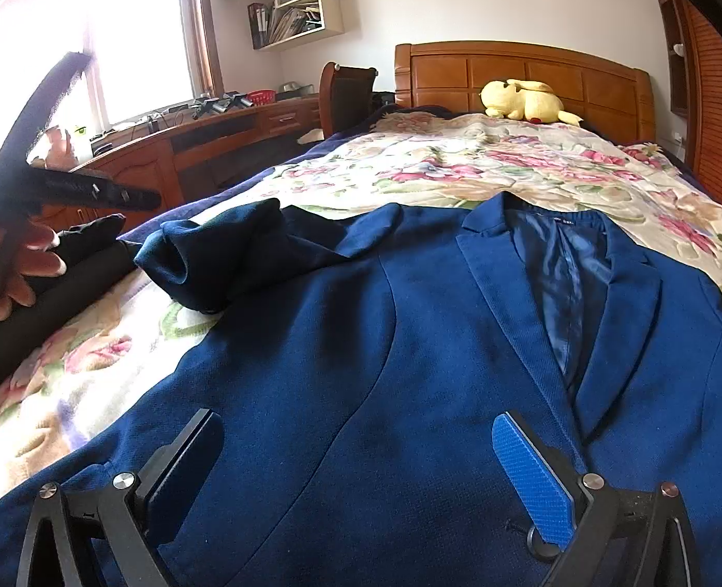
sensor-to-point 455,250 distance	12 inches
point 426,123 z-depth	49 inches
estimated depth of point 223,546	3 inches
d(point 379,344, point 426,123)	53 inches
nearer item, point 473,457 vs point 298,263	Point 473,457
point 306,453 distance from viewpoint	5 inches
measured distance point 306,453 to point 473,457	3 inches
